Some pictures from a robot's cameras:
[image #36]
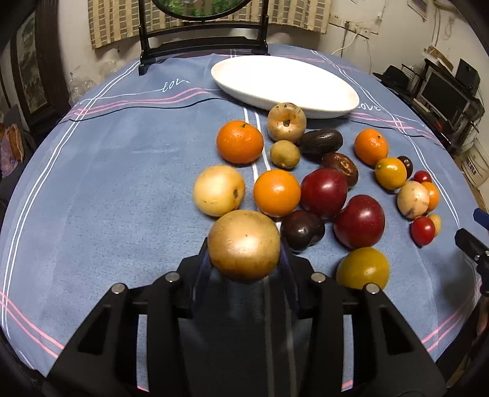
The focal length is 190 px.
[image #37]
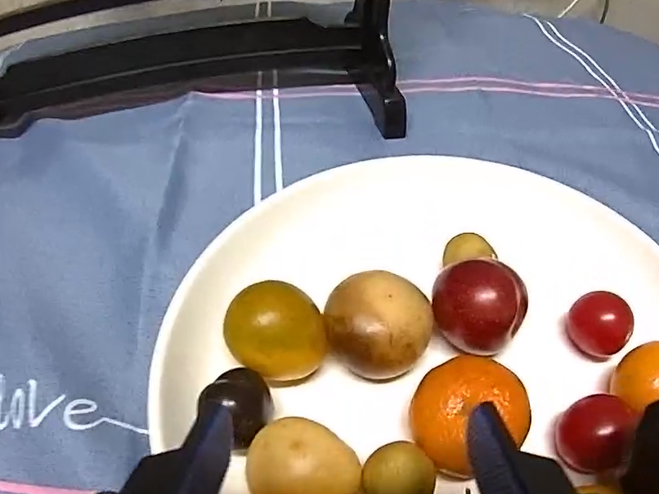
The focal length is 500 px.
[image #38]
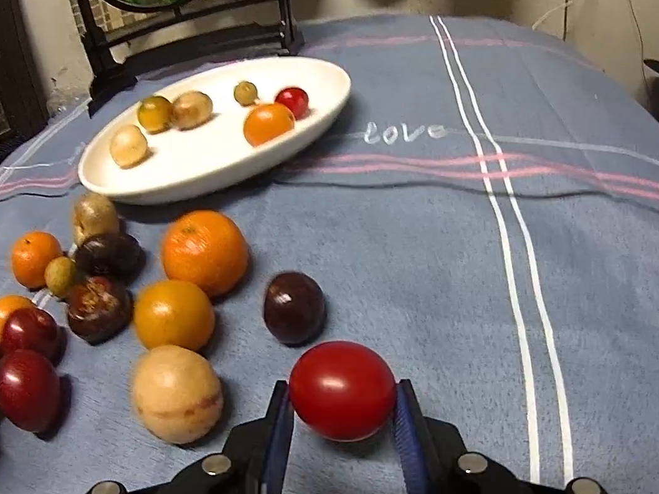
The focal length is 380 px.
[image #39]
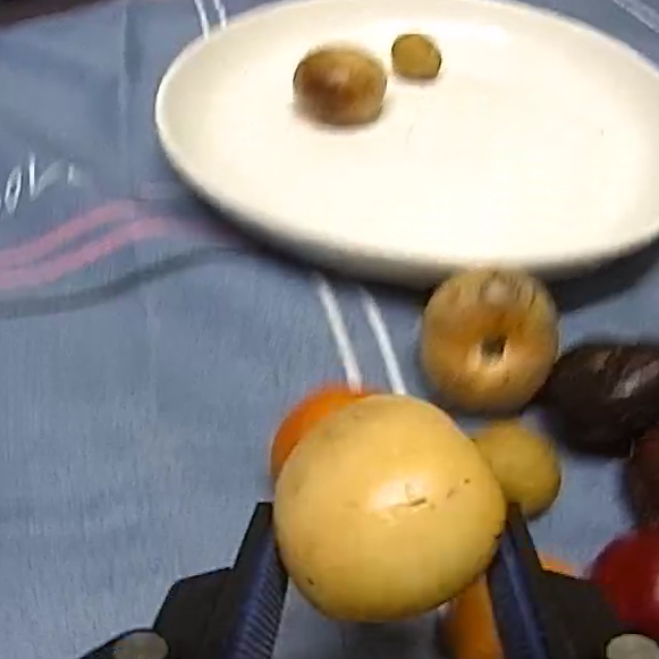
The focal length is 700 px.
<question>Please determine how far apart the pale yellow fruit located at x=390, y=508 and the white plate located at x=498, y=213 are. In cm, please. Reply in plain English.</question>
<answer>Best guess: 21.0 centimeters.</answer>
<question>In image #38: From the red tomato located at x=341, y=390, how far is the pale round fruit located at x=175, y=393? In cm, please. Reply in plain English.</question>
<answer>It's about 6.3 centimeters.</answer>
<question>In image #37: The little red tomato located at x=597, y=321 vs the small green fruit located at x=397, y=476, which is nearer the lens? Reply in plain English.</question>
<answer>The small green fruit is nearer.</answer>
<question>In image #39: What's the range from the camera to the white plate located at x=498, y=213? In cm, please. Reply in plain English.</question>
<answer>Close to 28.8 centimeters.</answer>
